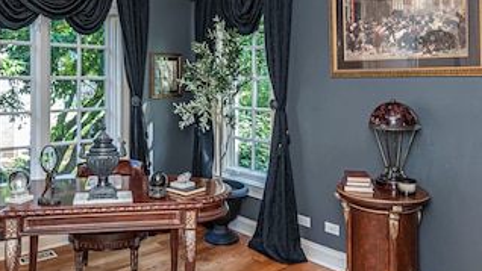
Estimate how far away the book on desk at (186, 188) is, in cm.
249.4
